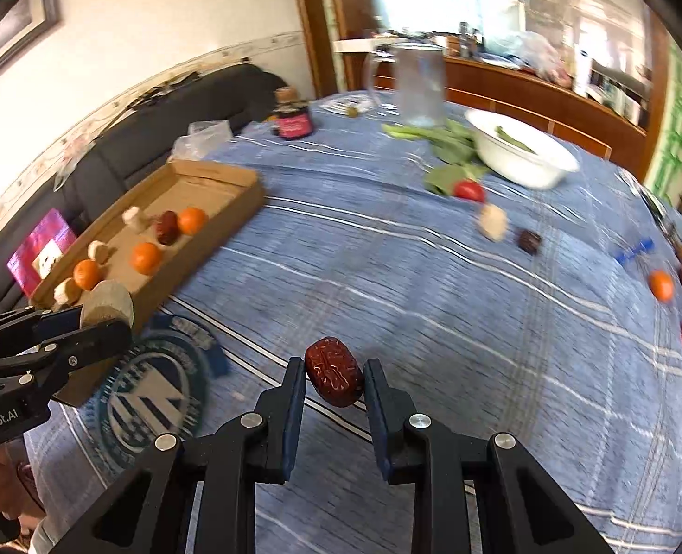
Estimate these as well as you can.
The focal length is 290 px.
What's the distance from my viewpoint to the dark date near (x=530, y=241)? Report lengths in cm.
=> around 20.5 centimeters
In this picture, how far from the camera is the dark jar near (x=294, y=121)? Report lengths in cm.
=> around 39.9 centimeters
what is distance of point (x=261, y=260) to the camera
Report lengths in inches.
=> around 9.5 inches
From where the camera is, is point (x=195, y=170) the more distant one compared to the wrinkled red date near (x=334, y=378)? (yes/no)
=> yes
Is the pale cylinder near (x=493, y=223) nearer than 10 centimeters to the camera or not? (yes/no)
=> no
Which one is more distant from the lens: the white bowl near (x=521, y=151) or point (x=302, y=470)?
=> the white bowl near (x=521, y=151)
